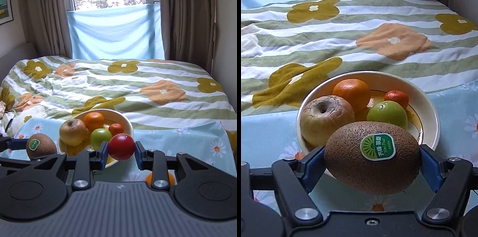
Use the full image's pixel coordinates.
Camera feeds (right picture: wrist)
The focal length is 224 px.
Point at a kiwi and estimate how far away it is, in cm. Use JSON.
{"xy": [372, 157], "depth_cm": 12.2}
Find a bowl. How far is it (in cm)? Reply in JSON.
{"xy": [428, 115], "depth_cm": 32.7}
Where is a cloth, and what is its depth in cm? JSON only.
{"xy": [462, 107], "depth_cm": 37.4}
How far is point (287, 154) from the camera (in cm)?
29.8
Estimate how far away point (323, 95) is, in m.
0.35
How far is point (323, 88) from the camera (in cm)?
34.8
